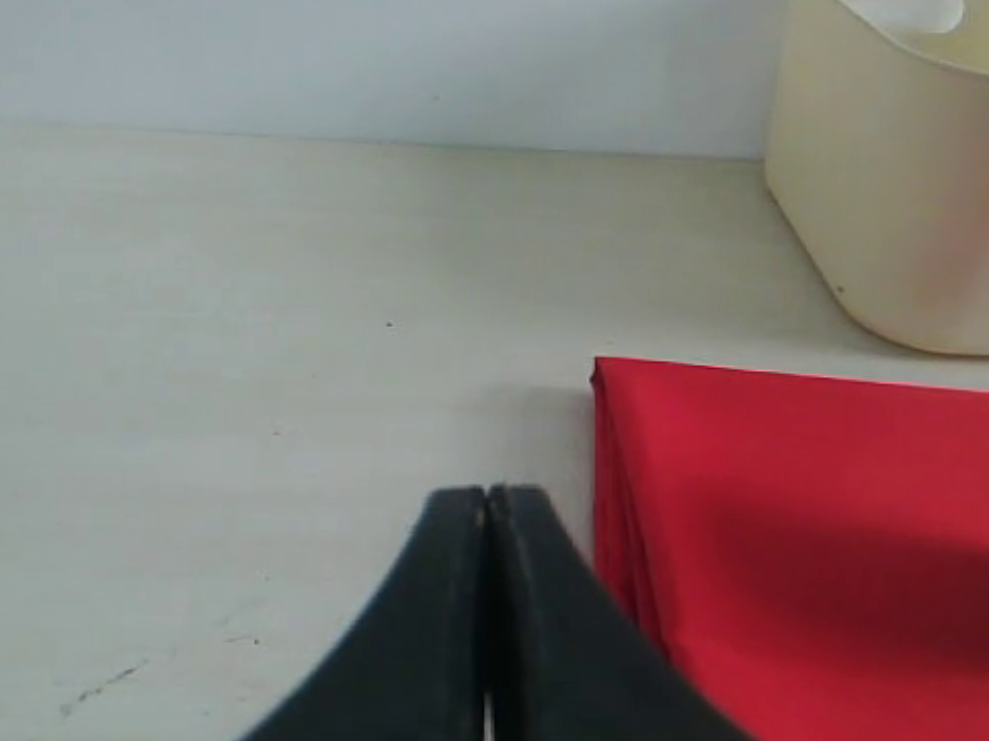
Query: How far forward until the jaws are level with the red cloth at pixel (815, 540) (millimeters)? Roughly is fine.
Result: Moving straight along its axis, the tool tip reaches the level of the red cloth at pixel (815, 540) after 197mm.
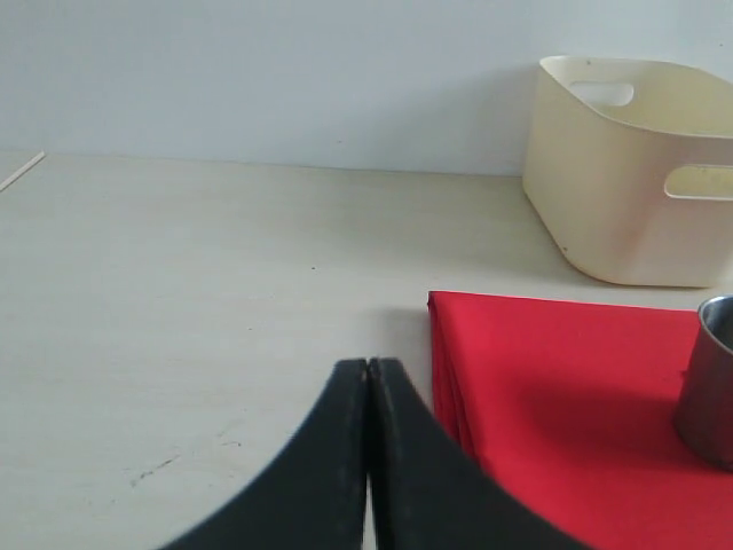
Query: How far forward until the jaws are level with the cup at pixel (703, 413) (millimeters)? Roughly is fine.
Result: Moving straight along its axis, the tool tip reaches the level of the cup at pixel (703, 413) after 152mm.
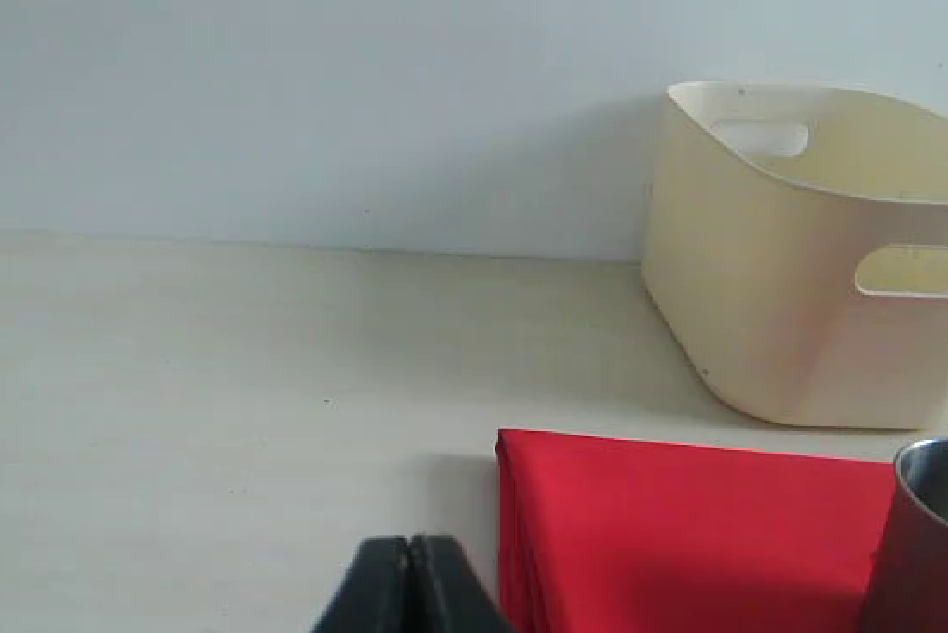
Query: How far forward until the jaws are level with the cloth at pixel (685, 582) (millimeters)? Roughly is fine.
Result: Moving straight along its axis, the tool tip reaches the level of the cloth at pixel (685, 582) after 197mm.
